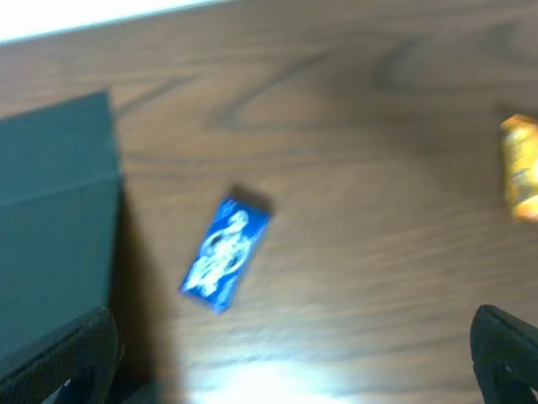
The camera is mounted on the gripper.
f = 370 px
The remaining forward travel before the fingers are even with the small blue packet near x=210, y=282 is 14.7 cm.
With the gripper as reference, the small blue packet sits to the left.
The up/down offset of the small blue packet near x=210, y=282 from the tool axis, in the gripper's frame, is 9.4 cm down.
